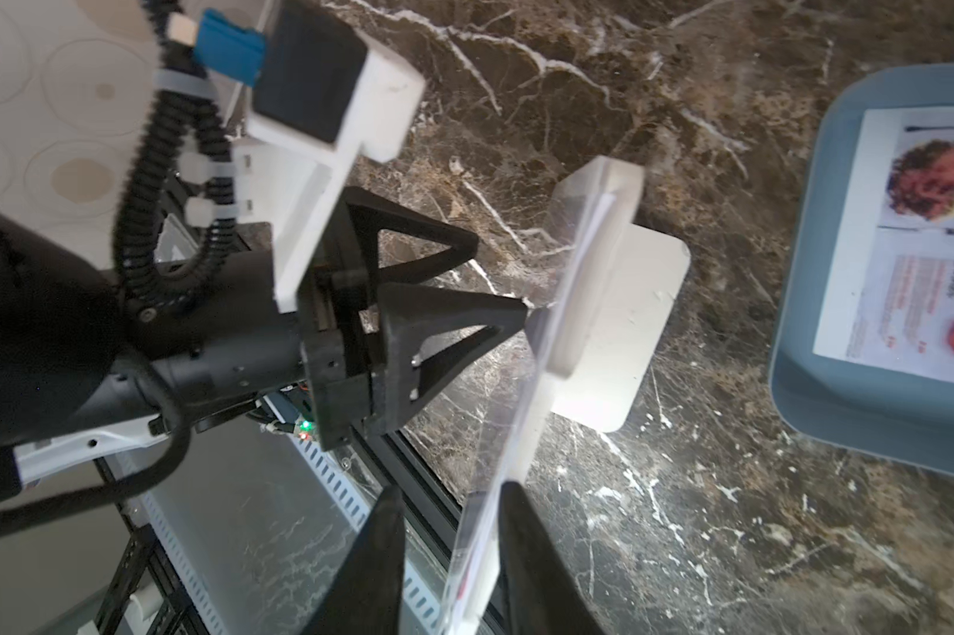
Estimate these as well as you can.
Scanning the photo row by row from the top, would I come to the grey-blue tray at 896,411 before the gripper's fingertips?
Yes.

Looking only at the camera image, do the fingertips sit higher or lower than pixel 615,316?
Lower.

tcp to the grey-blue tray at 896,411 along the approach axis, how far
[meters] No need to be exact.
0.12 m.

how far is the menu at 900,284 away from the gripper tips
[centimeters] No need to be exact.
30 cm.

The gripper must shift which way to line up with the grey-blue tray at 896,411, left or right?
Right.

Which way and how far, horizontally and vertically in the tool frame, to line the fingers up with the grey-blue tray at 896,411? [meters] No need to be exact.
Right 0.26 m, then down 0.08 m.

